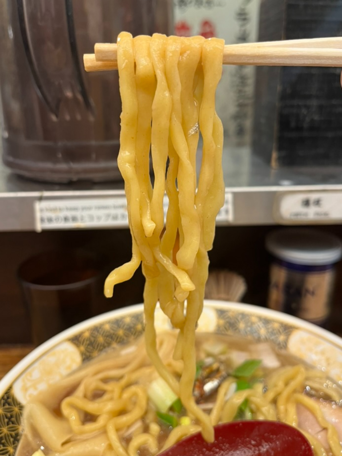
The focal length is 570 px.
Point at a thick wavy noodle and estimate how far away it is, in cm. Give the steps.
Pixel: (189, 213)
Edge pixels: (168, 38), (206, 437)
Apparent span = √((206 − 168)² + (437 − 38)²) = 401 px
True span ≈ 19.0 cm
Distance from the camera = focal length × true span / apparent span = 570 × 19.0 / 401 = 27.0 cm
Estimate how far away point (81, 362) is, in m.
0.362
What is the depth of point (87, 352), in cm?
36.7
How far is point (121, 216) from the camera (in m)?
0.342
